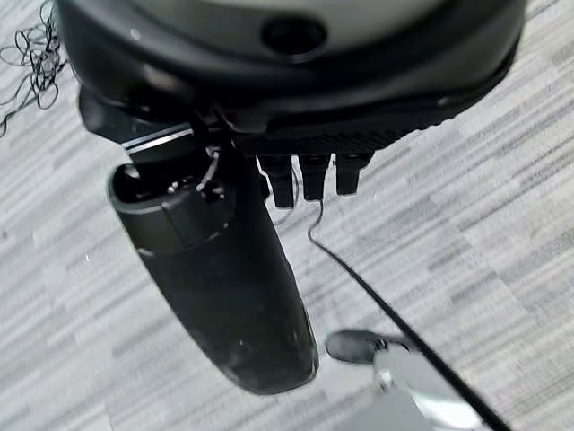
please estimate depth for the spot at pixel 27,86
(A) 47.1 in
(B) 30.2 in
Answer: A
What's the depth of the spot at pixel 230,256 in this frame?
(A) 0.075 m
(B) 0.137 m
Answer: A
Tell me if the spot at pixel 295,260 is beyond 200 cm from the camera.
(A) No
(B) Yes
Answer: A
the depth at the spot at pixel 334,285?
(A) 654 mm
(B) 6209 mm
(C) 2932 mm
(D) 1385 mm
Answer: A
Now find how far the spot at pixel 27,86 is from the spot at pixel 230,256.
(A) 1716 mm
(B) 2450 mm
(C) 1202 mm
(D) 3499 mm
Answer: A
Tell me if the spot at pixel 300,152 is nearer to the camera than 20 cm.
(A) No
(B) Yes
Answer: B
